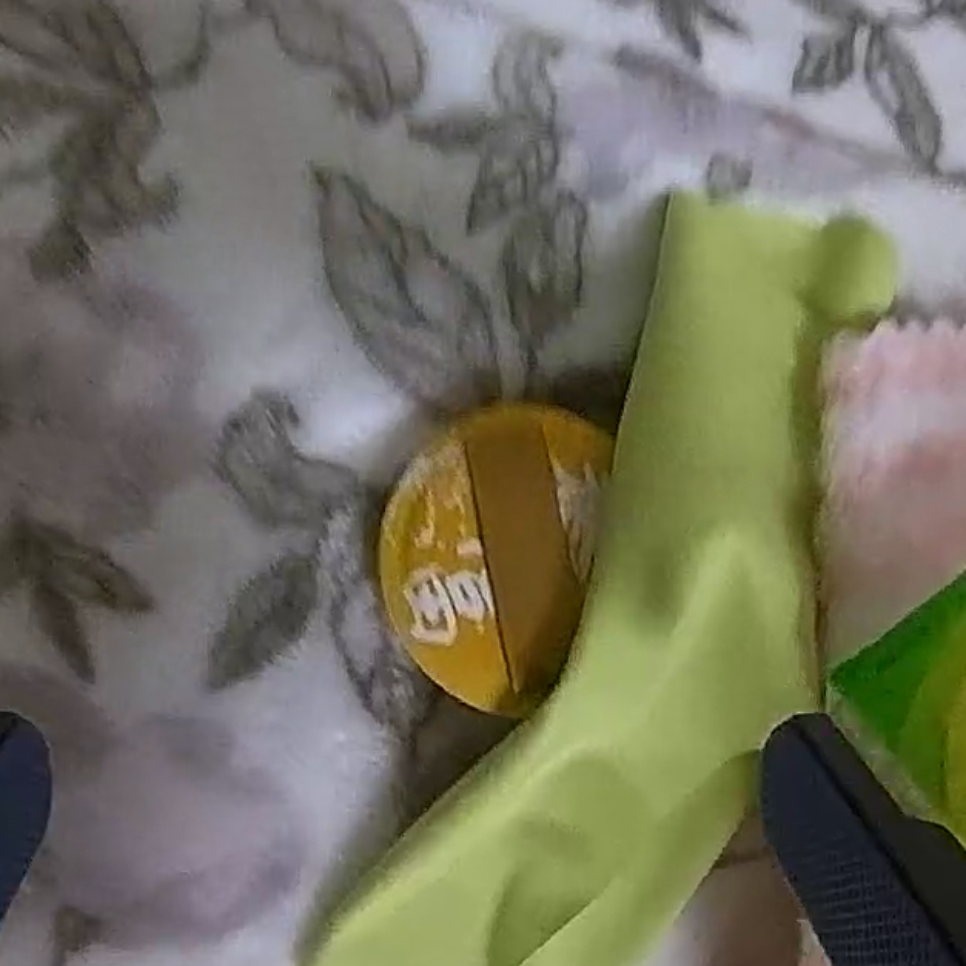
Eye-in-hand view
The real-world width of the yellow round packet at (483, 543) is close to 1.4 inches.
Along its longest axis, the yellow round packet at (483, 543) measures 1.9 inches.
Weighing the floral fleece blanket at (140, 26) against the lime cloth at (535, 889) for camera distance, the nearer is the lime cloth.
